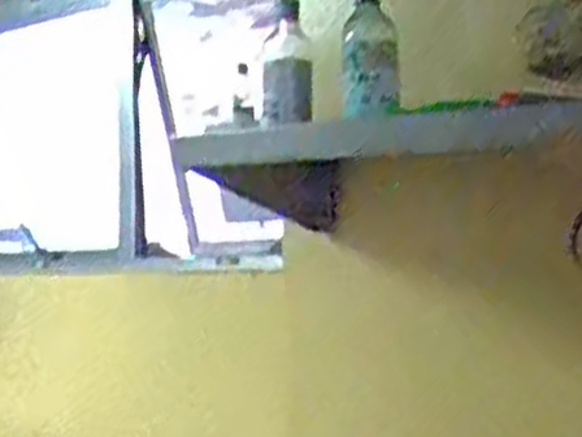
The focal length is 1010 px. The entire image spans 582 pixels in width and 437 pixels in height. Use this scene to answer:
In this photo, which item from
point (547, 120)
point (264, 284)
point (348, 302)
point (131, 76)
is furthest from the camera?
point (131, 76)

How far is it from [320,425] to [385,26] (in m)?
0.823

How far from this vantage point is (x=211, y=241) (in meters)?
2.030

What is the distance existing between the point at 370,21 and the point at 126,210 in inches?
37.99

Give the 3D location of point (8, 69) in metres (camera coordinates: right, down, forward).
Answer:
(-0.622, -0.328, 2.198)

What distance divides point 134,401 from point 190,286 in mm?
311

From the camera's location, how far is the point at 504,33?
3.968ft

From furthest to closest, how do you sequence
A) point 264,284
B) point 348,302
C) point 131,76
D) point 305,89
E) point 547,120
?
point 131,76 → point 264,284 → point 348,302 → point 305,89 → point 547,120

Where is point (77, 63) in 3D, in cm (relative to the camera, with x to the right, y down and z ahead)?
(-44.6, -32.4, 209.1)

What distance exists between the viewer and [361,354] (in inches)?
62.98

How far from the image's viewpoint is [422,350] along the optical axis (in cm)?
148.6

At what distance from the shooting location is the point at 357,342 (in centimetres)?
159.6

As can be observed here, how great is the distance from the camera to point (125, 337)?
6.583 ft

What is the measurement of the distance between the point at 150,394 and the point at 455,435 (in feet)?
2.323

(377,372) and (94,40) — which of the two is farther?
(94,40)

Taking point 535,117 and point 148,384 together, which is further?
point 148,384

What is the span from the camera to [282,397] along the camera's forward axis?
177.7 cm

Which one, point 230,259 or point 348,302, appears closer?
point 348,302

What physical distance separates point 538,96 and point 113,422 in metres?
1.216

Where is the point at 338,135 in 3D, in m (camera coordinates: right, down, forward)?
(0.061, -0.106, 1.303)

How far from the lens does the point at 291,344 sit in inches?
66.93

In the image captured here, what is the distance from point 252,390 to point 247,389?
0.037ft

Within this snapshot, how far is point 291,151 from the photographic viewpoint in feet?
4.637
